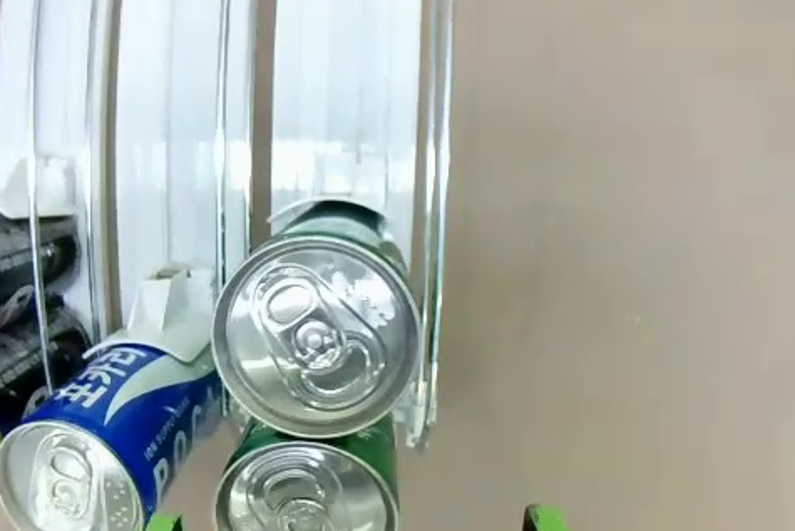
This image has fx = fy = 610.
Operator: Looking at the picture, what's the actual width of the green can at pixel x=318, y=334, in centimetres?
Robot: 5.0 centimetres
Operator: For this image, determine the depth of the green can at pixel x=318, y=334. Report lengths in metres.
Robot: 0.144 metres
